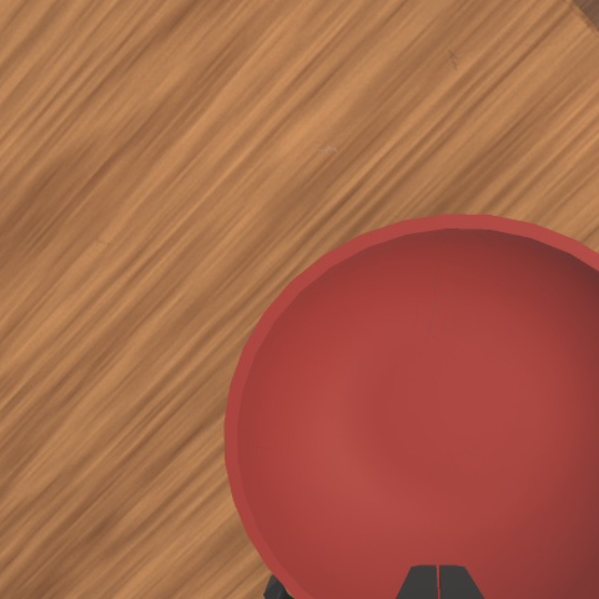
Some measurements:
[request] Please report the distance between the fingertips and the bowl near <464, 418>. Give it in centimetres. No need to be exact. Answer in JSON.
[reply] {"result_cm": 5}
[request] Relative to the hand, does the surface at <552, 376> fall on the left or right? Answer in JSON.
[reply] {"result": "right"}
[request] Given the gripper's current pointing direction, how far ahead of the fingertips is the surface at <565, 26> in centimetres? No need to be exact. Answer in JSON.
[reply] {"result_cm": 5}
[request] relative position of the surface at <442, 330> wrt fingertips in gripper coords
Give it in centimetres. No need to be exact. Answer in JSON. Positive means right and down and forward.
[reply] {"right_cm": 0, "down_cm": -4, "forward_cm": 4}
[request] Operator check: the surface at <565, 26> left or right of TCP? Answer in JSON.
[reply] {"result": "right"}
